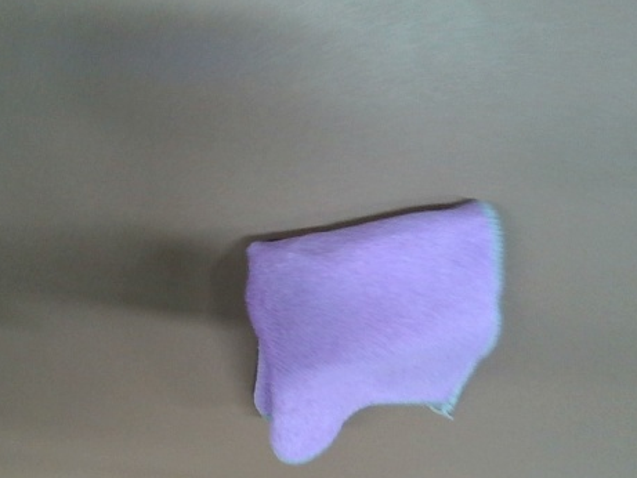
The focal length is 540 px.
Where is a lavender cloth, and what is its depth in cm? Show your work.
Pixel: (376, 311)
Edge pixels: (259, 356), (499, 310)
Apparent size = sqrt((499 - 259)**2 + (356 - 310)**2) = 244 px
Actual size ~ 11.3 cm
Depth = focal length * actual size / apparent size = 540 * 11.3 / 244 = 25.0 cm
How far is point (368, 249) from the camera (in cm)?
23.9
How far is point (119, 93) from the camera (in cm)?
22.5
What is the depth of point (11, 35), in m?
0.21
